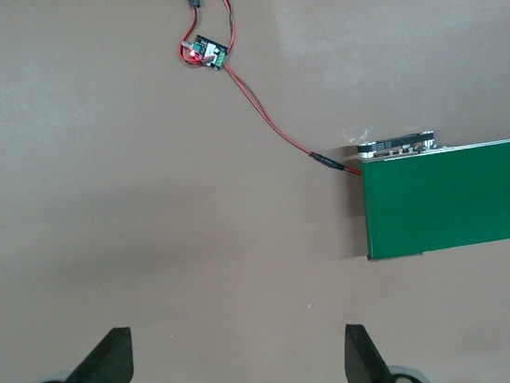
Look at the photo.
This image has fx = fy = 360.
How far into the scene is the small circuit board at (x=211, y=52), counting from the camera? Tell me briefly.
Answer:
It's 53.0 centimetres away.
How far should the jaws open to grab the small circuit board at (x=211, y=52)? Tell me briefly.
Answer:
Around 3.5 centimetres across.
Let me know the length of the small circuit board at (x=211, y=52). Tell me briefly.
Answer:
That's around 5.0 centimetres.
